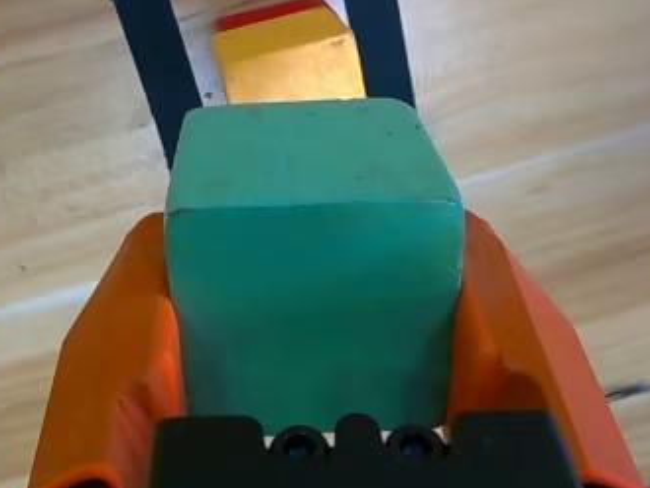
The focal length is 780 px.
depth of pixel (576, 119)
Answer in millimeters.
328 millimetres.
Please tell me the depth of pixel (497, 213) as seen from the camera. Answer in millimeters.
Pixel (497, 213) sits about 343 millimetres away.
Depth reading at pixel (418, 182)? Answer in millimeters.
The camera is 115 millimetres from pixel (418, 182).
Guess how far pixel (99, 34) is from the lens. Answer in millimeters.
It's roughly 276 millimetres from the lens.
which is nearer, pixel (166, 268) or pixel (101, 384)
Pixel (101, 384).
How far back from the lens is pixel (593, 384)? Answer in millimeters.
103 millimetres.
